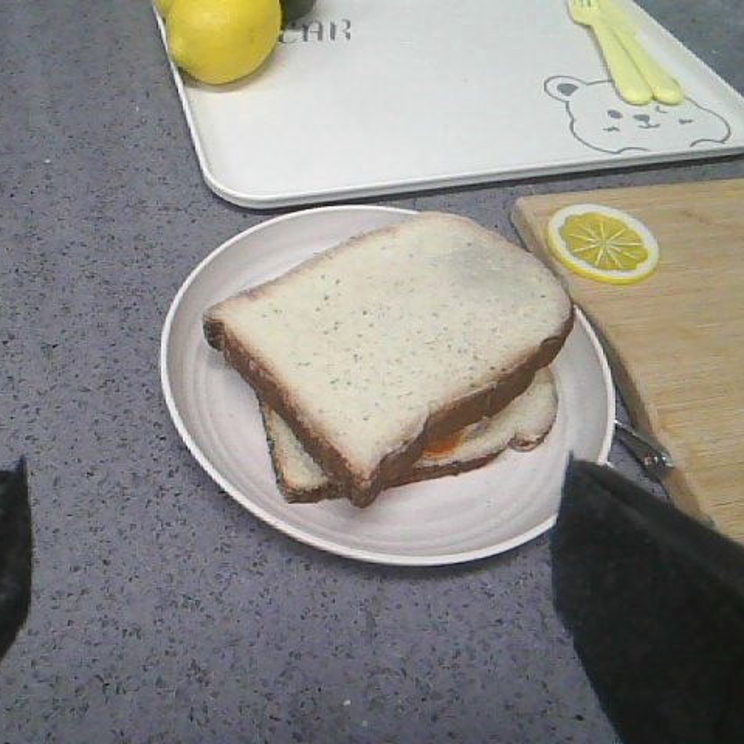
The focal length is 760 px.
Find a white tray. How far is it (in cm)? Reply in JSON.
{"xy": [389, 96], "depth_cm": 51.8}
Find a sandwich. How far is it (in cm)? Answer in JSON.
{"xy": [400, 337], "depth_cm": 31.0}
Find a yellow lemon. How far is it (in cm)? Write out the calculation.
Position in the image: (600, 241)
Opposite edges: (548, 225), (658, 262)
Span in pixels = √((658 − 548)² + (262 − 225)²) = 116 px
True span ≈ 5.8 cm
Depth = focal length × true span ÷ span in pixels = 760 × 5.8 ÷ 116 = 38.0 cm
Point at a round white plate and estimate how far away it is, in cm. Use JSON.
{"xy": [482, 512], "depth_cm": 31.1}
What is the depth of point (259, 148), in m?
0.469
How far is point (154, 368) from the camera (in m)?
0.355
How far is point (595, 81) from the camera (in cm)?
54.8
